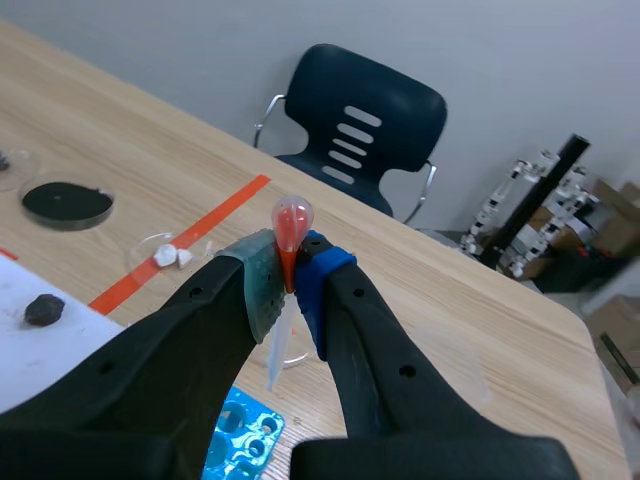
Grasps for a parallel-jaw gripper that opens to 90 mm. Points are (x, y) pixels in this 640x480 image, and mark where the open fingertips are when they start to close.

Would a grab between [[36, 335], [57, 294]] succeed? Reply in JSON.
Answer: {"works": true}

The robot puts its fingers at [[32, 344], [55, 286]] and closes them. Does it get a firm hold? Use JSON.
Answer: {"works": true}

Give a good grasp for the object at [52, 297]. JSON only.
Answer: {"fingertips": [[8, 321], [81, 306]]}

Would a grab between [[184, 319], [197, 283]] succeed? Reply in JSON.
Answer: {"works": false, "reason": "misses"}

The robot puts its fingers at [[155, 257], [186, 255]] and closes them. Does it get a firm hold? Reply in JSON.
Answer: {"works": false, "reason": "too_narrow"}

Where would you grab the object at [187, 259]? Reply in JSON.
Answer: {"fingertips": [[165, 277], [177, 247]]}

